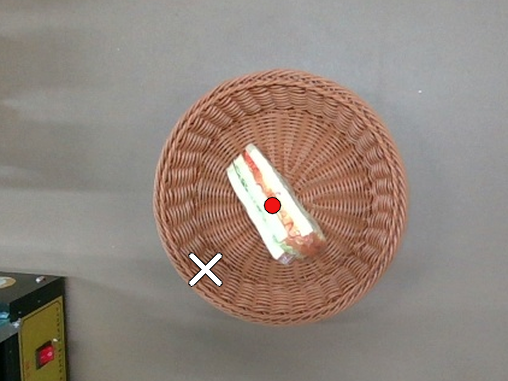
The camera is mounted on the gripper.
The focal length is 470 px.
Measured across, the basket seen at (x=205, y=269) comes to two hundred ninety-three millimetres.
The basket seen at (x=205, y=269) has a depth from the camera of five hundred seventy-nine millimetres.
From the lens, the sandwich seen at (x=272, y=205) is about four hundred ninety-seven millimetres away.
